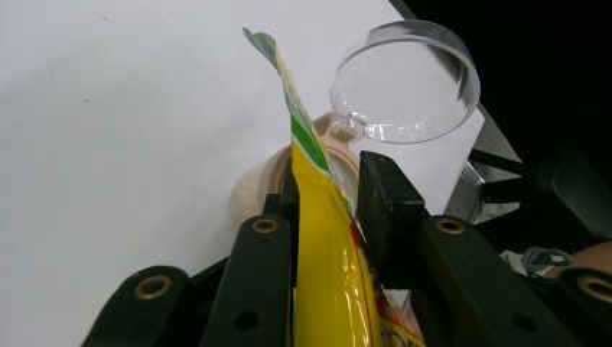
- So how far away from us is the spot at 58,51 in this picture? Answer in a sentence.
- Relative to the camera, the spot at 58,51 sits at a depth of 22.7 cm.
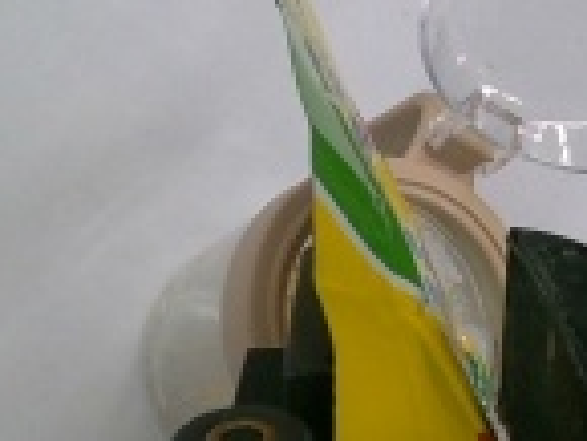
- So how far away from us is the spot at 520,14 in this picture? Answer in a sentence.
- Relative to the camera, the spot at 520,14 sits at a depth of 19.4 cm.
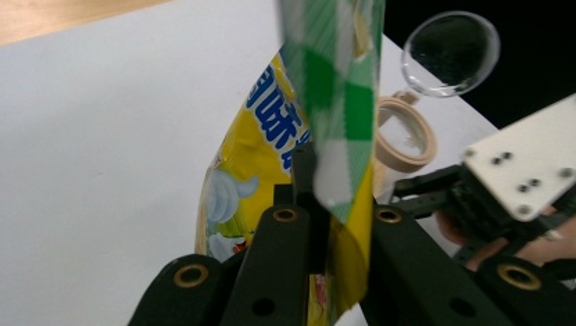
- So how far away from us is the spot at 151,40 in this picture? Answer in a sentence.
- Relative to the camera, the spot at 151,40 sits at a depth of 35.0 cm.
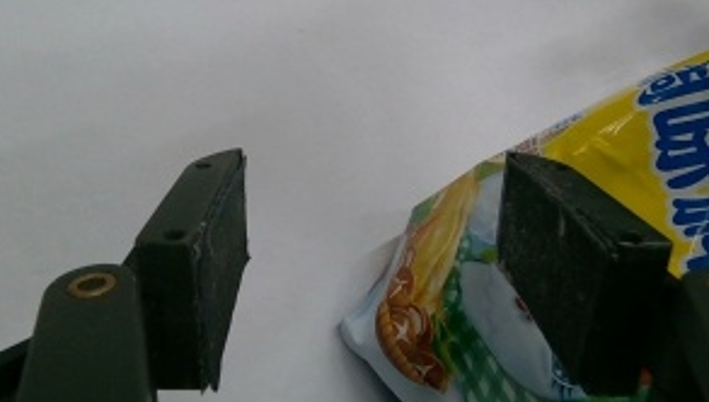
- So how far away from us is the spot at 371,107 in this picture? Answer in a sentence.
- Relative to the camera, the spot at 371,107 sits at a depth of 24.9 cm.
